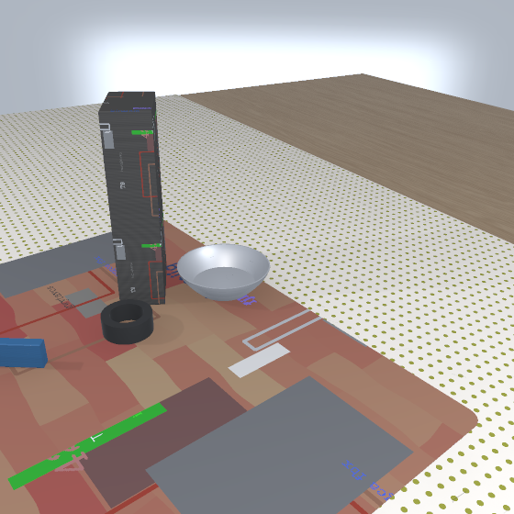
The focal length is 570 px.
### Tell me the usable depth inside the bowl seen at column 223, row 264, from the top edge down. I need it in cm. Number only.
2

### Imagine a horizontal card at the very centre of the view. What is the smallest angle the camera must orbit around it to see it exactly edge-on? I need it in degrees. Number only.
28

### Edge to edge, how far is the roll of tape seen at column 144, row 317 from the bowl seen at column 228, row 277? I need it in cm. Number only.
5

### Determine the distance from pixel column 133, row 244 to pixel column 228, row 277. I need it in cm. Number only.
12

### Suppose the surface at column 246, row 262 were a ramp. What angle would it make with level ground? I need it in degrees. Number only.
51

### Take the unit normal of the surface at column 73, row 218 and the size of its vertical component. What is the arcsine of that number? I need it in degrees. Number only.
90

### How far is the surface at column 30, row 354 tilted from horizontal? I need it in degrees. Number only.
90

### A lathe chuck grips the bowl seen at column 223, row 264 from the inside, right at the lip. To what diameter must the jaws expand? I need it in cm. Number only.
10

